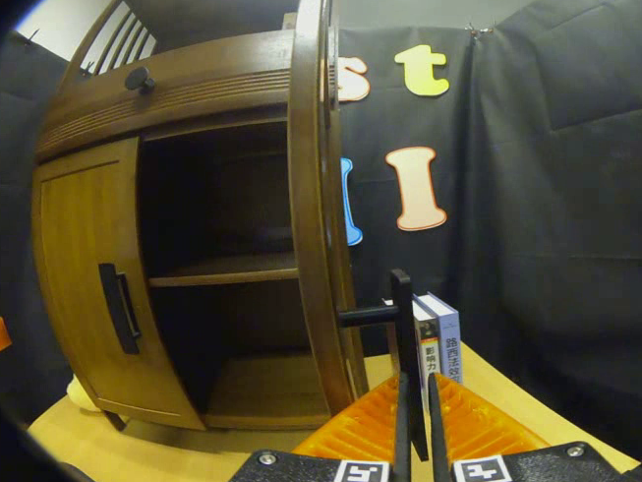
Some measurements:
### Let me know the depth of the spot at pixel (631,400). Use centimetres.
34.9 centimetres.

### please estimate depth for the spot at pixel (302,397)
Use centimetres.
Close to 52.7 centimetres.

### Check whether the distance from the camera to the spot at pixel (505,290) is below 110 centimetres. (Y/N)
Y

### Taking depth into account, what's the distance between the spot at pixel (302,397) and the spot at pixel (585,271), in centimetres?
My estimate is 67.1 centimetres.

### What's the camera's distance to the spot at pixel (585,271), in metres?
Its depth is about 0.513 metres.

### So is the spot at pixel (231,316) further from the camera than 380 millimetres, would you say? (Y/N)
Y

